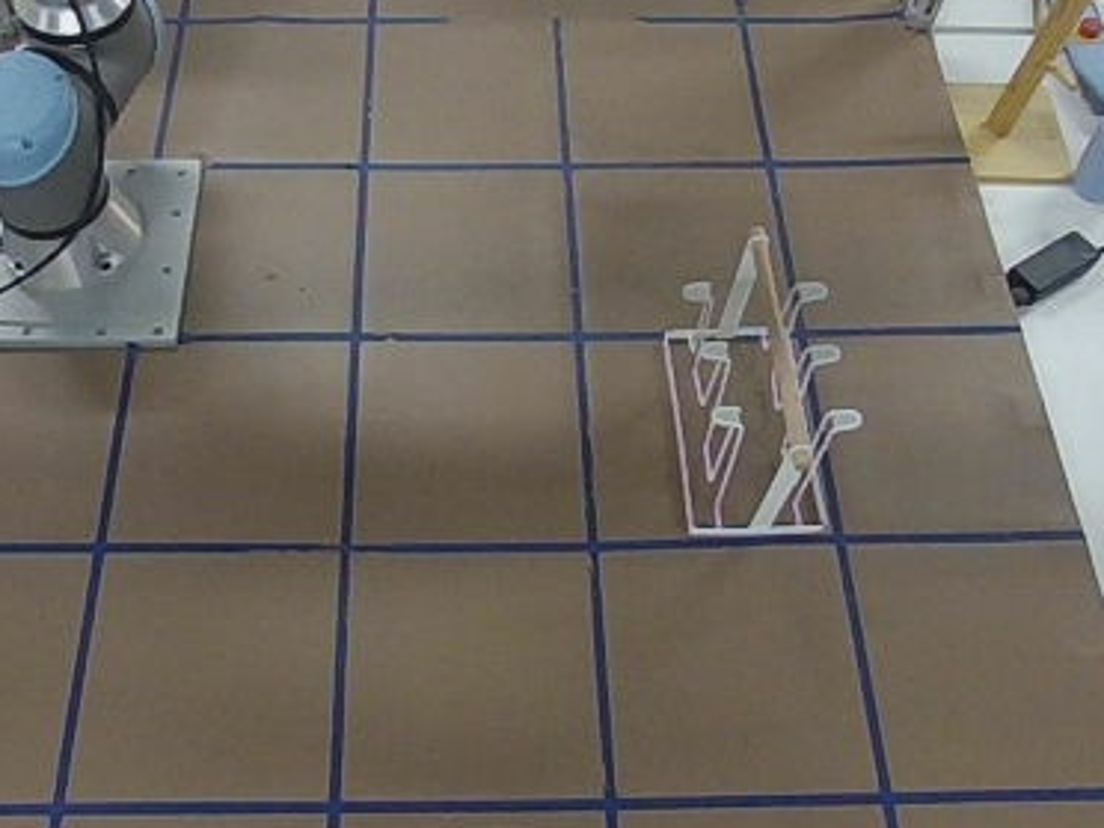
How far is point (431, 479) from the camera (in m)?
1.097
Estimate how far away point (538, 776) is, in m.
0.957
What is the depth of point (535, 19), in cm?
142.1
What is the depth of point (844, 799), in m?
0.945
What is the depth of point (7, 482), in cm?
109.6
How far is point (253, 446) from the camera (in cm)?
111.7
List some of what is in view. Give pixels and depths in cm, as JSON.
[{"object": "wooden mug tree stand", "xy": [1019, 132], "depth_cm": 139.9}, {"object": "white wire cup rack", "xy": [752, 437], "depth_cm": 110.9}, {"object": "black power adapter", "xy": [1040, 274], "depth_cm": 128.4}]
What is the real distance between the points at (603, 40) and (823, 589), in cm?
75.2
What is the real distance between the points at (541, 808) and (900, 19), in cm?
107.3
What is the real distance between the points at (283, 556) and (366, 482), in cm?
11.1
